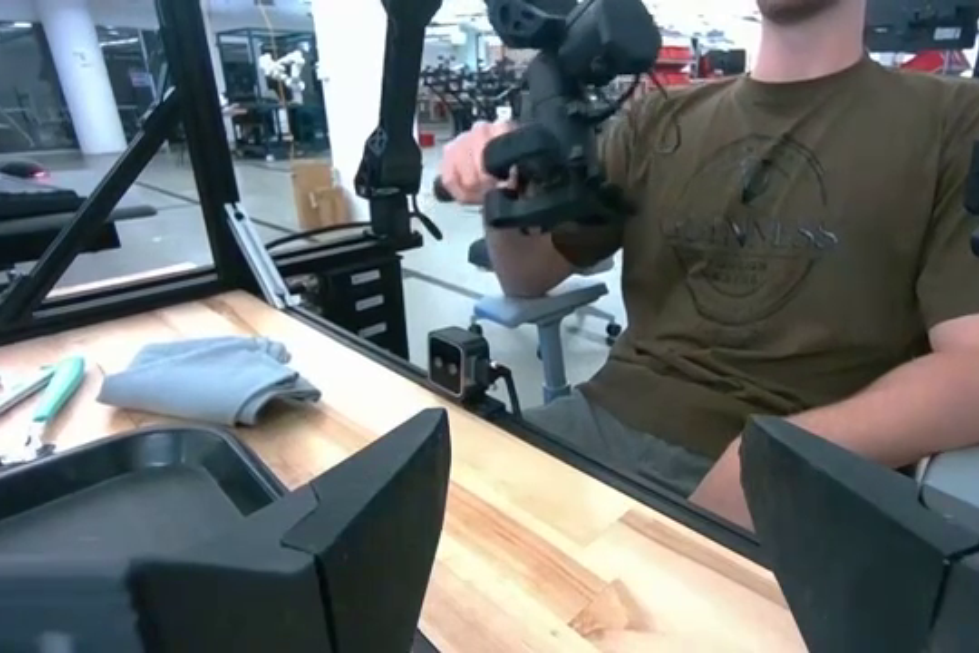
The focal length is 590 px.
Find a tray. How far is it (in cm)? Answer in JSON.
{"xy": [147, 490], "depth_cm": 36.8}
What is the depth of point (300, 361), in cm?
55.3
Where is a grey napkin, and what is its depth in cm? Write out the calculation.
Position in the image: (207, 380)
Edges: (104, 381), (307, 381)
Size in pixels = 307 − 104 = 203 px
Actual size ≈ 16.2 cm
Distance from the camera = focal length × actual size / size in pixels = 590 × 16.2 / 203 = 47.1 cm
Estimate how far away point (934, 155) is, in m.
0.488
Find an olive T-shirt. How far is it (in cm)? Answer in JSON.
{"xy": [793, 242], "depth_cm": 54.5}
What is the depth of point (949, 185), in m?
0.482
